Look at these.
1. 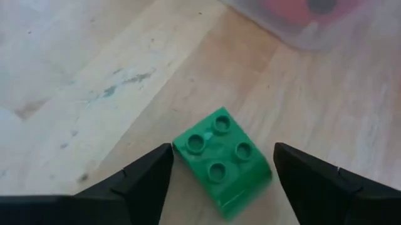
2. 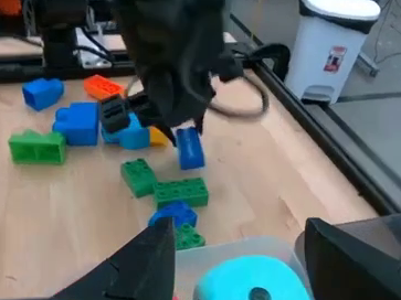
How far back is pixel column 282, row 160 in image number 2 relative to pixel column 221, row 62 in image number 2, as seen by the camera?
0.10 m.

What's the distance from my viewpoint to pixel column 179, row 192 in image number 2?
0.42 m.

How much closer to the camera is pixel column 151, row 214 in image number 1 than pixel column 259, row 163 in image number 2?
0.43 m.

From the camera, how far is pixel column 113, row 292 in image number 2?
0.06 m.

